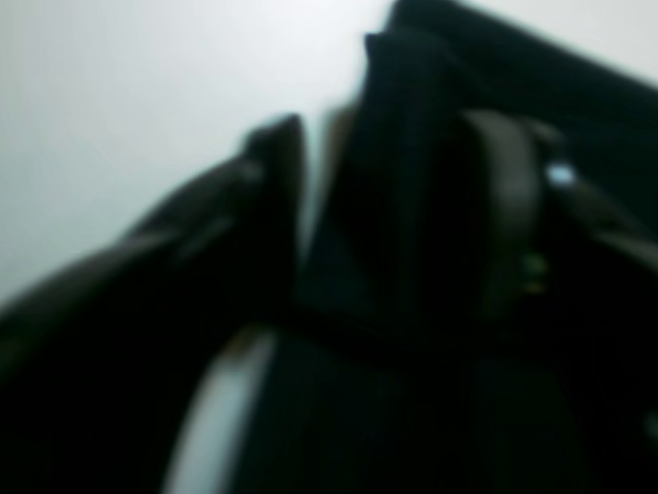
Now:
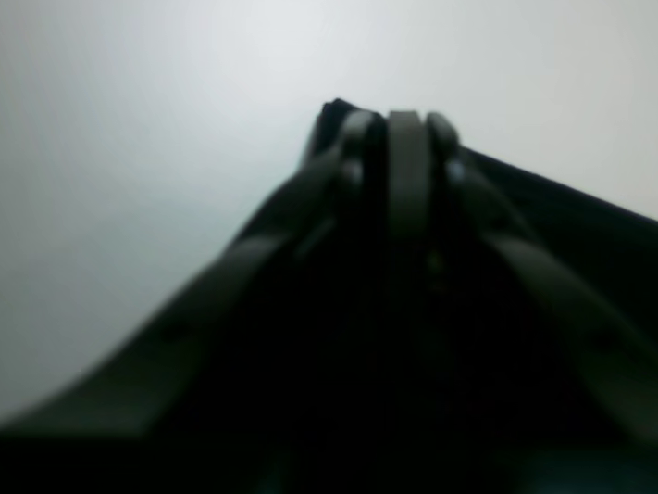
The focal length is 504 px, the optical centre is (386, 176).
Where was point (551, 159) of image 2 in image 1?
[652, 63]
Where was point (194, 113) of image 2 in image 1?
out of view
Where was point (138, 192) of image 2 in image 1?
[187, 84]
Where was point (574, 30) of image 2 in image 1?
out of view
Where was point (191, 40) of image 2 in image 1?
out of view
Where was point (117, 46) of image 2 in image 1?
out of view
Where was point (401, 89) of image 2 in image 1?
out of view
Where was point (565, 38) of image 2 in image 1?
out of view
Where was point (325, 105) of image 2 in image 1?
out of view
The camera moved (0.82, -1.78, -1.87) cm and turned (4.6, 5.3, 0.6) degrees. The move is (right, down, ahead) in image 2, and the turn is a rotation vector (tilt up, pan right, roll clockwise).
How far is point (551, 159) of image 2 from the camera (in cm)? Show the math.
Same point in image 1: (652, 63)
Lens distortion: small
Without the rotation = (652, 63) rotated by (-4.6, -5.3, -0.6) degrees = (591, 106)
Disparity in y = 106 - 159 = -53 px
Pixels from centre = 106 - 176 = -70 px
Depth = (focal length × move down - pixels from centre × move ahead) / disparity = (504 × (-1.78) - (-70) × (-1.87)) / (-53) = (-897.12 - 130.9) / (-53) = -1028.02 / (-53) = 19.4 cm
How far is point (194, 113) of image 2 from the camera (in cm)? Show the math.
Same point in image 1: out of view, so can't triangulate
Depth ≈ 15.5 cm
